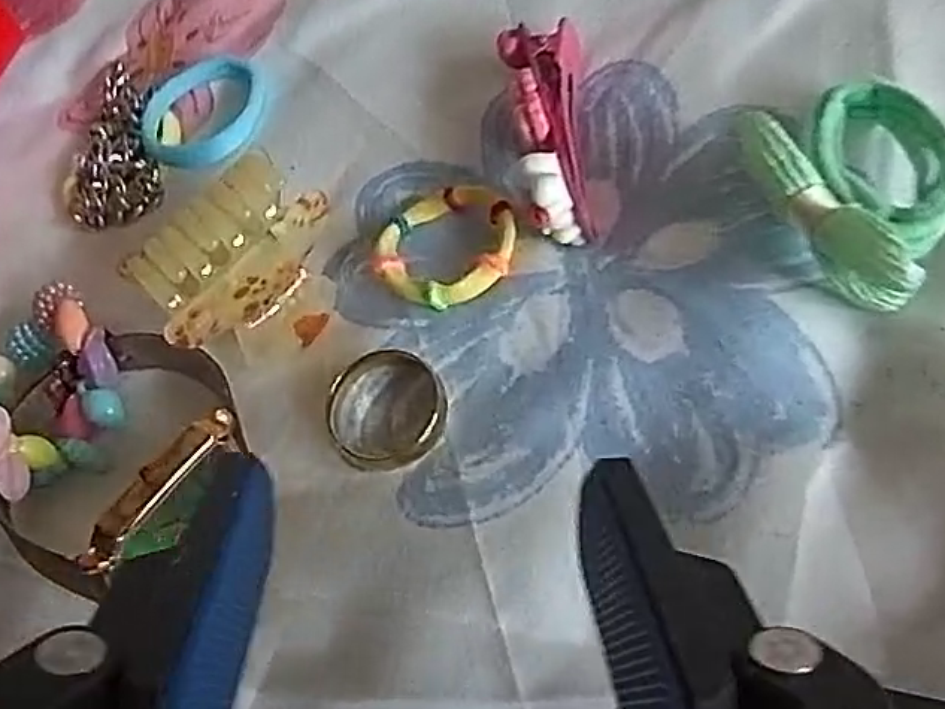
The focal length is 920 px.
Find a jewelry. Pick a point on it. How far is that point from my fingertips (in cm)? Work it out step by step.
Where the fingertips would meet: at (423, 492), depth ≈ 12.9 cm
Jewelry: at (444, 203), depth ≈ 19.5 cm
Forward = object depth - fingertip depth = 19.5 - 12.9 = 6.6 cm
Right of the fingertips ≈ 0.5 cm
Down from the fingertips ≈ -4.4 cm
Distance = sqrt(forward^2 + right^2 + down^2) = sqrt(6.6^2 + 0.5^2 + (-4.4)^2) = 7.9 cm
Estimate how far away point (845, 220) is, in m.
0.141
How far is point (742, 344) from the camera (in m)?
0.153
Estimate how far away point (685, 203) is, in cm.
17.6
